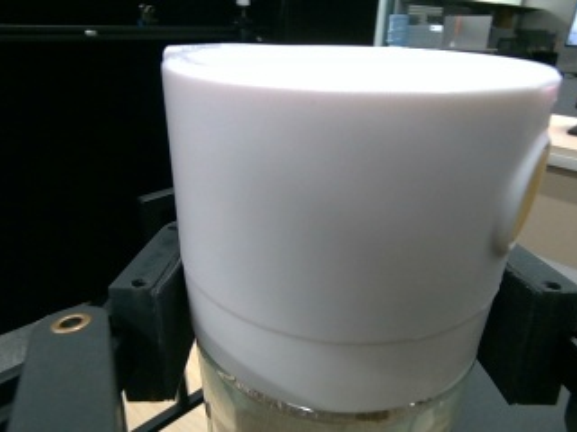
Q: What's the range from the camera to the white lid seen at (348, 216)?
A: 1.9 in.
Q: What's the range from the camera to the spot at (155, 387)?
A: 3.0 in.
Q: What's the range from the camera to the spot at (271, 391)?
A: 2.5 in.
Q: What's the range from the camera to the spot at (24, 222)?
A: 36.5 in.
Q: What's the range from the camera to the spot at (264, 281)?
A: 2.2 in.
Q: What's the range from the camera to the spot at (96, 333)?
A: 2.5 in.
